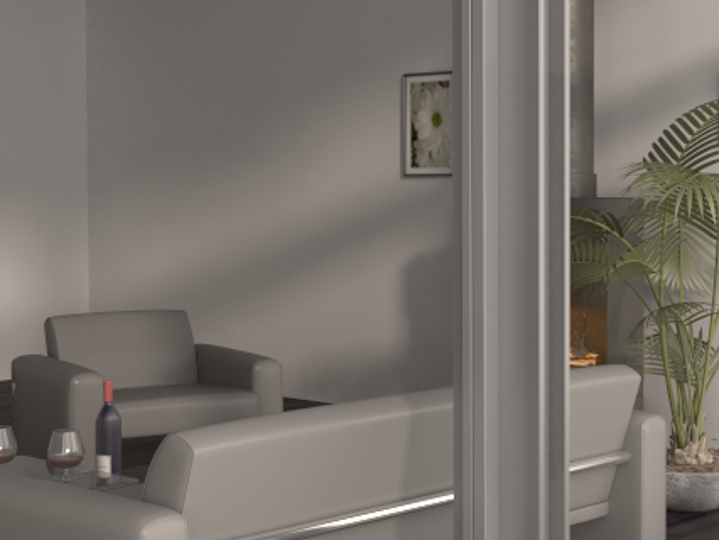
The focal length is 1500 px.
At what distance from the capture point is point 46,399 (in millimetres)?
6436

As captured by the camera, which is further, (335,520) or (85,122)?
(85,122)

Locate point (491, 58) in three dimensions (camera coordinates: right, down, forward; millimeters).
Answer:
(323, -517, 3633)

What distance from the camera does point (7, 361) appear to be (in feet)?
34.0

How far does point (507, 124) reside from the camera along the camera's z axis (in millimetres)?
3641

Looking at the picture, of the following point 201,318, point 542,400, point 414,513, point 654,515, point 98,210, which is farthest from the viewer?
point 98,210

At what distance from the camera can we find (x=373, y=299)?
28.6 feet

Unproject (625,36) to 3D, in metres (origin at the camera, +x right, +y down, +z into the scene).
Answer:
(1.32, -1.17, 7.34)

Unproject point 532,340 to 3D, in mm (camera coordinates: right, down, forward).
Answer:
(419, 170, 3613)

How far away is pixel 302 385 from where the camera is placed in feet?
30.2

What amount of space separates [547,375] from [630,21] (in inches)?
158

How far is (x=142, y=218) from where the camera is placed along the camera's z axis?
10.3 metres

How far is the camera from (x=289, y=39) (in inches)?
361

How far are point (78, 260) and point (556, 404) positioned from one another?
7.44 metres

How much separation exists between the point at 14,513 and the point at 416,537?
1106 millimetres

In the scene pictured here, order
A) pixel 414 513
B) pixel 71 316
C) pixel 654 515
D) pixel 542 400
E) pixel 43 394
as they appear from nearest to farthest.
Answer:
1. pixel 542 400
2. pixel 414 513
3. pixel 654 515
4. pixel 43 394
5. pixel 71 316

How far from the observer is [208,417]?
21.0 feet

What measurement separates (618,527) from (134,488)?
1.58 metres

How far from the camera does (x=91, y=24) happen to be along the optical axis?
34.9 ft

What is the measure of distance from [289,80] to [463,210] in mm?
5617

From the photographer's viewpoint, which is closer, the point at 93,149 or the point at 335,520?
the point at 335,520

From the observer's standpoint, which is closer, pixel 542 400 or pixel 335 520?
pixel 542 400

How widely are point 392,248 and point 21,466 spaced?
146 inches
